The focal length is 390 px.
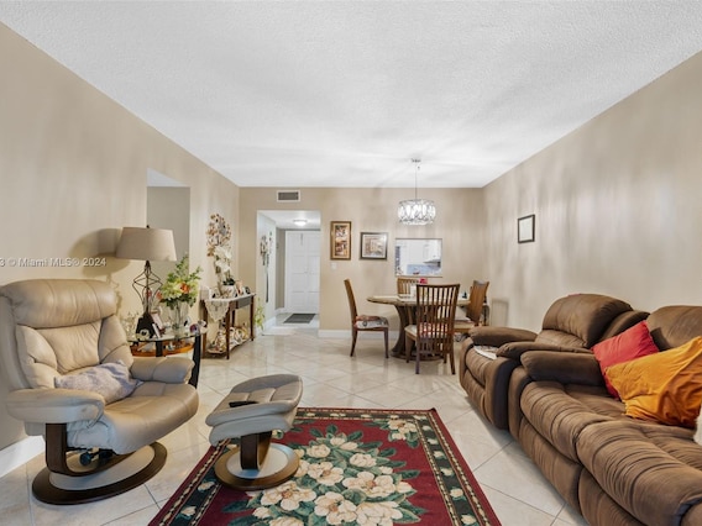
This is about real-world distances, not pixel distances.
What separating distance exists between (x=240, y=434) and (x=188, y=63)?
231cm

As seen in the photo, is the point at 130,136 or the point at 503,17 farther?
the point at 130,136

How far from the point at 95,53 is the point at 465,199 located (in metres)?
5.27

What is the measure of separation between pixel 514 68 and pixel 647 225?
1.45m

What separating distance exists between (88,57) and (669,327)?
154 inches

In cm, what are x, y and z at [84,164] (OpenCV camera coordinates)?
(-195, -72, 281)

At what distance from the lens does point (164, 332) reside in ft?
10.8

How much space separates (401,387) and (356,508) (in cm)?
195

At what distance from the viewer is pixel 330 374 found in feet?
13.8

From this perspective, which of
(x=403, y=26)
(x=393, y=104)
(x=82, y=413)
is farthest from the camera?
(x=393, y=104)

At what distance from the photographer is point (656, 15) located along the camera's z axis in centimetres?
205

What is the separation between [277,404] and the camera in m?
2.08

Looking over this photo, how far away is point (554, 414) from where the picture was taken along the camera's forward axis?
2.05 metres

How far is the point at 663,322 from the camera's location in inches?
91.8

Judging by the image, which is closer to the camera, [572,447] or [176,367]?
[572,447]

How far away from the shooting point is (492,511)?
191 cm

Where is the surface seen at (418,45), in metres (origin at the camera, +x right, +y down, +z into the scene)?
(0.40, -1.29, 2.31)

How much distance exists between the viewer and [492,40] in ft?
7.43

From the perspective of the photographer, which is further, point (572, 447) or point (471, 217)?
point (471, 217)

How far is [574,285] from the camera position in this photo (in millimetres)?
3655

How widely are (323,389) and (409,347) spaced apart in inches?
57.3

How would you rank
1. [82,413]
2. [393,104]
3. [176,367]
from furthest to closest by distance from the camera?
[393,104] → [176,367] → [82,413]

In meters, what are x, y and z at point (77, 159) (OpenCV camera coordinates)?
(-1.95, -0.73, 2.73)
